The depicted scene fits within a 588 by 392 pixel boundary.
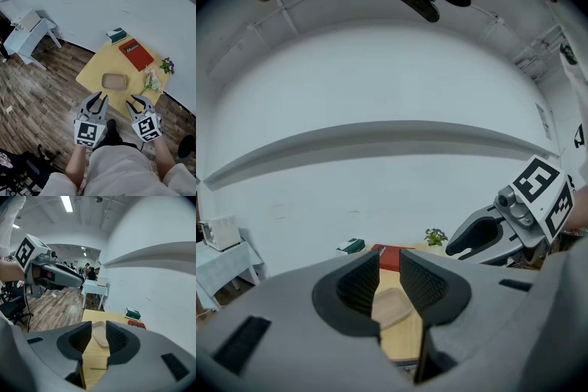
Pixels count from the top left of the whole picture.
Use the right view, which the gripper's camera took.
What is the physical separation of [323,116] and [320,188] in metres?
0.433

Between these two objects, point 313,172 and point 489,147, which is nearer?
point 313,172

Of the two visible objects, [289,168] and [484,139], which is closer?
[289,168]

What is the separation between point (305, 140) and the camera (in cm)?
58.4

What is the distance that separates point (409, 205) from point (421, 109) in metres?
0.568

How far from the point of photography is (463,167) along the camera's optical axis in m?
0.749

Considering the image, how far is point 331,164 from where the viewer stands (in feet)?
2.210

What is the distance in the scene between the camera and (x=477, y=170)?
29.99 inches

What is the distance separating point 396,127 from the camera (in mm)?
615

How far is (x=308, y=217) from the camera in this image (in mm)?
683

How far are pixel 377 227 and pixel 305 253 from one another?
0.607 meters

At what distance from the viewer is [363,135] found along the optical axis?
0.670 m

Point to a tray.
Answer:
(392,309)

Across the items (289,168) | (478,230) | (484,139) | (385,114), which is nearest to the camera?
(478,230)

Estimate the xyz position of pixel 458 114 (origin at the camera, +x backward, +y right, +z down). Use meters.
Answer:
(-0.556, 0.407, -0.489)

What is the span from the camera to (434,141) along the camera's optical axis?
716 mm

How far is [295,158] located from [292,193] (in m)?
0.245

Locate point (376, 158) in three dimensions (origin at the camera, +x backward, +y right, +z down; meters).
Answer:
(-0.694, -0.097, -0.237)
